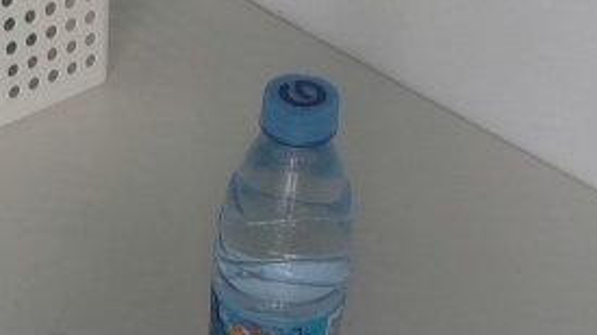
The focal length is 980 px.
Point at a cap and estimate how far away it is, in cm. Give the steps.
Position in the image: (300, 109)
Edge pixels: (261, 109), (337, 109)
Size in the image = 337 - 261 = 76 px
Actual size ≈ 3.1 cm
Depth = focal length * actual size / size in the image = 980 * 3.1 / 76 = 40.0 cm
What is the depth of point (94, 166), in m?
0.636
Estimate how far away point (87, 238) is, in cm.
58.7
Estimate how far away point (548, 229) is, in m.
0.613
